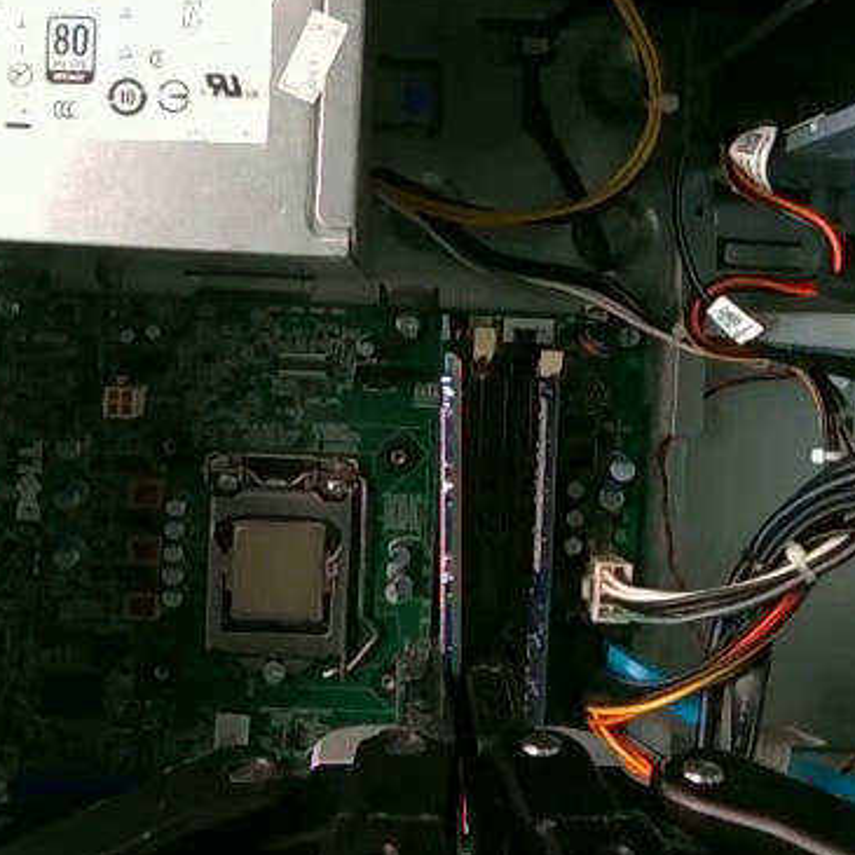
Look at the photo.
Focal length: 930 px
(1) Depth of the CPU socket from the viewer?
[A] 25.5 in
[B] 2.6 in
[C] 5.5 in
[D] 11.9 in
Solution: [D] 11.9 in
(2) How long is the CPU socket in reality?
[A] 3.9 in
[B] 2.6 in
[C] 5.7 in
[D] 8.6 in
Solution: [B] 2.6 in
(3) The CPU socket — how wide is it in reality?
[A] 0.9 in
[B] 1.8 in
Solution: [B] 1.8 in
